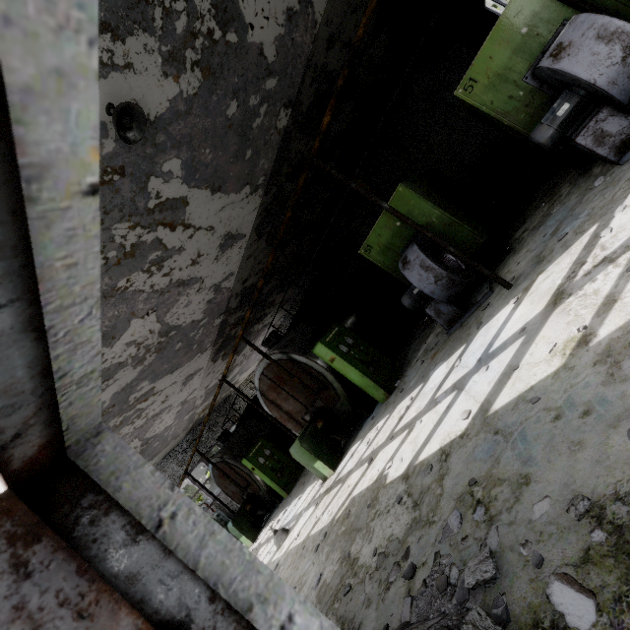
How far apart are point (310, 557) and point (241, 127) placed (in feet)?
31.0

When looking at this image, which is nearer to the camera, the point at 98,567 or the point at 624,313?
the point at 98,567

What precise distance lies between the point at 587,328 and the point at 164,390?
14377 mm

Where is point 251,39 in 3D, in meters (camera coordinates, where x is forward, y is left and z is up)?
(6.36, 1.28, 5.56)

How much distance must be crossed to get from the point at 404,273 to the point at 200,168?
5.31 m

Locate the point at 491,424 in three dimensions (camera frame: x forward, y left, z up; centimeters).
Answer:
(348, -195, -121)

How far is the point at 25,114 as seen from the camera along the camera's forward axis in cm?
30

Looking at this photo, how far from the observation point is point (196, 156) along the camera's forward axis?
7.02m

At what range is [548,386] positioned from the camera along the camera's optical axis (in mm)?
3047

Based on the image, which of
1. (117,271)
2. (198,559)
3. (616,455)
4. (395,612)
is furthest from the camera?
(117,271)

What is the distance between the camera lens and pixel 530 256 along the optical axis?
19.2ft

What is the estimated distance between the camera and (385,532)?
4.04m

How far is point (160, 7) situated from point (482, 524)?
7594 millimetres

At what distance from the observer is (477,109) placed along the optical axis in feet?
21.9

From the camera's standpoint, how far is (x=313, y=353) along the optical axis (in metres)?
9.42

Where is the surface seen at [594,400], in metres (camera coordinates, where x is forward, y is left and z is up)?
(2.47, -2.19, -0.67)

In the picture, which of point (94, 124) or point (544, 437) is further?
point (544, 437)

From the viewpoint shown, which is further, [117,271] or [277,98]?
[277,98]

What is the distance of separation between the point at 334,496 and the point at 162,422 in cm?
1221

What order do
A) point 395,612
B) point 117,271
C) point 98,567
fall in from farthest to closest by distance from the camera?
1. point 117,271
2. point 395,612
3. point 98,567

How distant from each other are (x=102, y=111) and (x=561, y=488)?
715 centimetres

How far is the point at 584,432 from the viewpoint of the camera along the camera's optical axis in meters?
2.36

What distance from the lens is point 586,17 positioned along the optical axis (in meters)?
4.44
